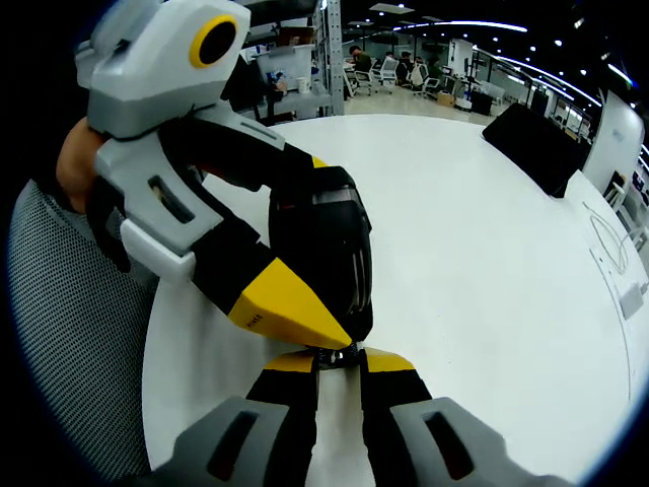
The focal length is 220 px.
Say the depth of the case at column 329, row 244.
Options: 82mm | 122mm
82mm
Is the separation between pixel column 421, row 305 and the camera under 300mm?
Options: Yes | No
Yes
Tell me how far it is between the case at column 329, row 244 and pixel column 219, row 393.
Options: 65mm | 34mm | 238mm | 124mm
124mm
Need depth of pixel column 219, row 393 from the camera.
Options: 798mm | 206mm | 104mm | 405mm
104mm
